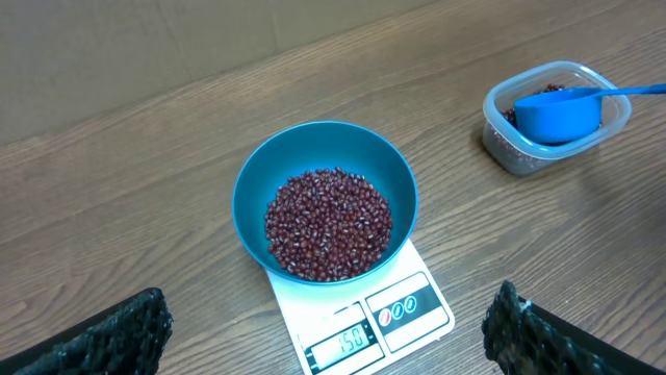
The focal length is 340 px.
The nearer to the camera, of the spot at pixel <234, 345> and the spot at pixel <539, 207>, is the spot at pixel <234, 345>.
The z-distance from the camera to the spot at pixel <119, 342> is 8 centimeters.
Measured from the camera, the spot at pixel <285, 146> is 36 centimeters away.
The z-distance from the camera to the spot at pixel <223, 68> is 55 centimeters.
The z-distance from the camera to the spot at pixel <233, 308> is 36 centimeters.
